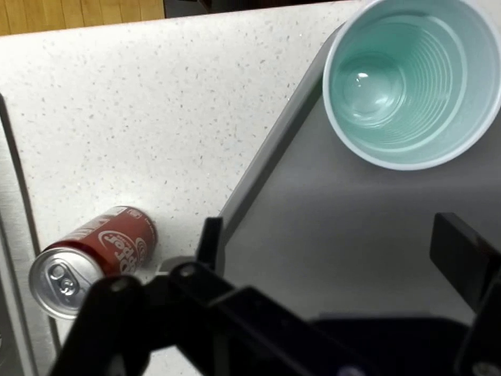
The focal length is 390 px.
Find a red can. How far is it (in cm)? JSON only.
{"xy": [106, 248], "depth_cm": 28.0}
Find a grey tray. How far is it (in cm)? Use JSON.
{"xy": [328, 215], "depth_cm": 34.5}
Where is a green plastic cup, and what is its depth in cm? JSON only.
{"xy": [415, 76], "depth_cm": 28.7}
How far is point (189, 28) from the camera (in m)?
0.321
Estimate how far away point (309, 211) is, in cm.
34.6
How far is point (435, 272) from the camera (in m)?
0.349
